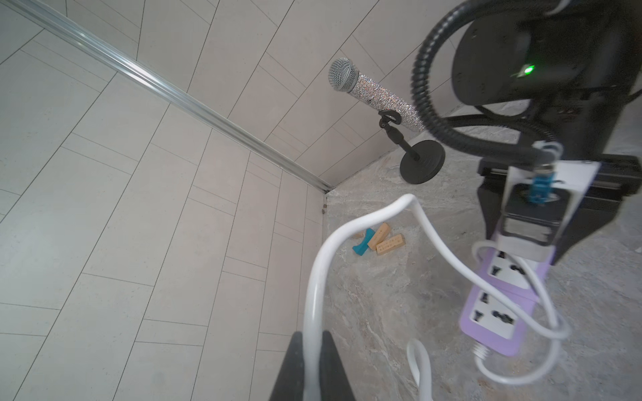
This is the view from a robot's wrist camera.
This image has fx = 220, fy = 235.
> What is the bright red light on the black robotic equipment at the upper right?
The light glowing on the black equipment is green, not red.
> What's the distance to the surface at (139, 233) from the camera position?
472 mm.
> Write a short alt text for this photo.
A tilted wrist-camera view of a tiled room corner with various items on a grey surface and a white cable in the foreground.
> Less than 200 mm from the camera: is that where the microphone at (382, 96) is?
Nope.
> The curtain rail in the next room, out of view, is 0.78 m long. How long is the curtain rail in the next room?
The curtain rail in the next room is 0.78 m long.
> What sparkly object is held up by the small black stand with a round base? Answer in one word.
Microphone
